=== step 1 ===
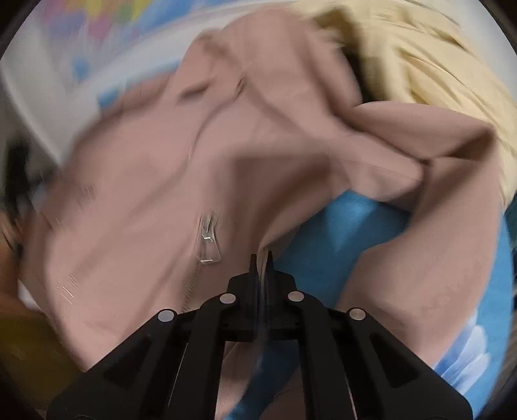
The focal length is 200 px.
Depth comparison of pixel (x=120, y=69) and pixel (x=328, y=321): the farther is pixel (x=120, y=69).
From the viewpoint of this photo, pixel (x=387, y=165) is 152 millimeters away.
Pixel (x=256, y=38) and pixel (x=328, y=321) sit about 251 millimeters from each other.
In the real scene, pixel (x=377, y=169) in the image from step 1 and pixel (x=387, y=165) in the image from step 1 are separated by 11 millimeters, point to point.
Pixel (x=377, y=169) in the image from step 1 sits 156 millimeters from the camera.
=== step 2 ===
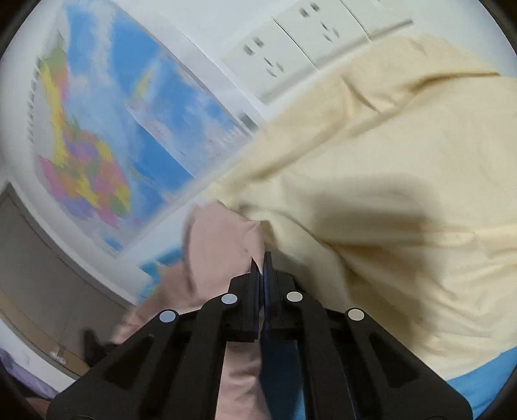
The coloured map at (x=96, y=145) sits 301 millimeters from the camera.
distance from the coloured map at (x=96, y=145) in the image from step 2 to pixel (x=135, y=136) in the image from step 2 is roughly 139 millimeters
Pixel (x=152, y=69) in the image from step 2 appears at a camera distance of 191 millimeters.
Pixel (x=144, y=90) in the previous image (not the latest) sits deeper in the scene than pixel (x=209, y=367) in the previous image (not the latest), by 272 millimeters.
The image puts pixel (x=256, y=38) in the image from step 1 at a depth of 159 millimeters.
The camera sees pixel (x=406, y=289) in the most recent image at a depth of 89 millimeters.
